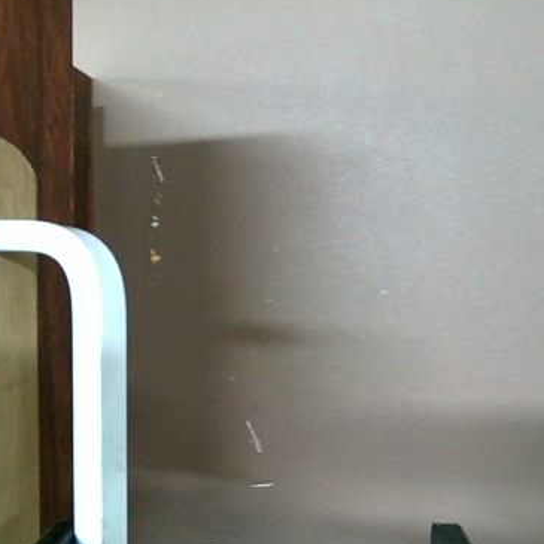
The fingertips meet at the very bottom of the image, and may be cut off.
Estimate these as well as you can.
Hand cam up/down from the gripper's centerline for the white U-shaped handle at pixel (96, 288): Up.
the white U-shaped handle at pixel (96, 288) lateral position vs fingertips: Left: 37mm.
